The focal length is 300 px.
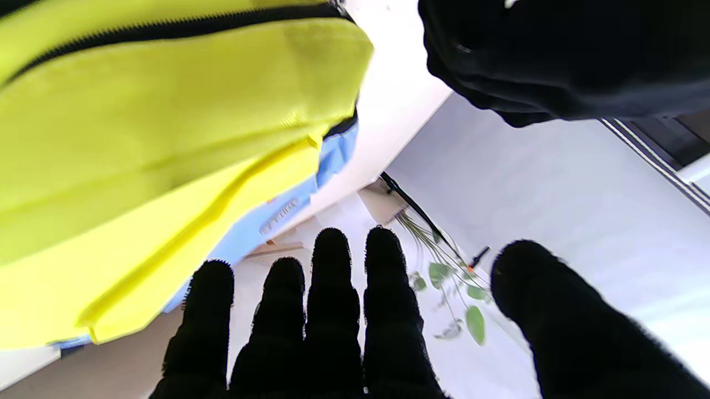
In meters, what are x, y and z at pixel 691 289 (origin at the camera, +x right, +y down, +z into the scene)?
(0.891, 0.231, 0.754)

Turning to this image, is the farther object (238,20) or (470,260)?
(470,260)

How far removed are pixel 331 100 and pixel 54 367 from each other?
0.540 m

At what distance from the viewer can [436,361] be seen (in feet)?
2.289

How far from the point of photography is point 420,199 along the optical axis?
1056 mm

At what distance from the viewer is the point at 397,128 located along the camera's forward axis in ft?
2.095

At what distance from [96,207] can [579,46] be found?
174mm

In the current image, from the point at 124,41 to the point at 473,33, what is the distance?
0.379ft

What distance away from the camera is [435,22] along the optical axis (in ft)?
0.298

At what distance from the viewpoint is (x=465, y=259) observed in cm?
94.2

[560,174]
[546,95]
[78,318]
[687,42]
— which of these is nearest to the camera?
[687,42]

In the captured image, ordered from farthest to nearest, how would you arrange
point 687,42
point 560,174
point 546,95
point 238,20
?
point 560,174 > point 238,20 > point 546,95 > point 687,42

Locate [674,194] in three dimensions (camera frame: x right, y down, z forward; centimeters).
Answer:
(80.9, -1.1, 72.3)

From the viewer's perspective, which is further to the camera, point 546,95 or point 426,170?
point 426,170

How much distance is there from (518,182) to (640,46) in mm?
942

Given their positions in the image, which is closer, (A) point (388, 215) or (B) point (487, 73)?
(B) point (487, 73)

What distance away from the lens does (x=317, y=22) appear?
0.140 m

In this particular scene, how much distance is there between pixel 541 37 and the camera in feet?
0.258

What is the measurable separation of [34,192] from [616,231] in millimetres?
1104

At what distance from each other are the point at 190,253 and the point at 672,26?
0.241 metres

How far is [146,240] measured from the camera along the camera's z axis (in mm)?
176

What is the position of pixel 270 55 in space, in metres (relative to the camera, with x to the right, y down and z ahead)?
(-0.032, -0.063, 0.133)

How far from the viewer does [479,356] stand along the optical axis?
76.6 centimetres
